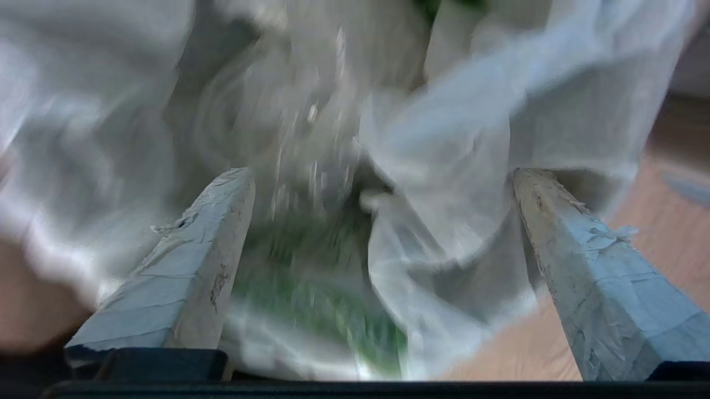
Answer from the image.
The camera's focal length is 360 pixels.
1. So how far away from us is point (657,224) in this picture?
[a] 20.5 centimeters [b] 40.8 centimeters
[b]
2. Range to point (643,192)?
[a] 24.4 centimeters [b] 39.6 centimeters
[b]
3. So how far is point (643,192) from point (529,330)?
[a] 13.0 centimeters [b] 7.5 centimeters [c] 22.6 centimeters [d] 39.1 centimeters
[c]
4. Point (686,244) and point (482,369): which one is nearer to the camera?
[a] point (686,244) [b] point (482,369)
[a]
5. how much deeper in the frame is point (529,330) than point (661,212)
[a] 8.7 centimeters [b] 5.4 centimeters
[a]
6. Give me the depth of point (61,311).
[a] 56.9 centimeters [b] 120.2 centimeters
[a]
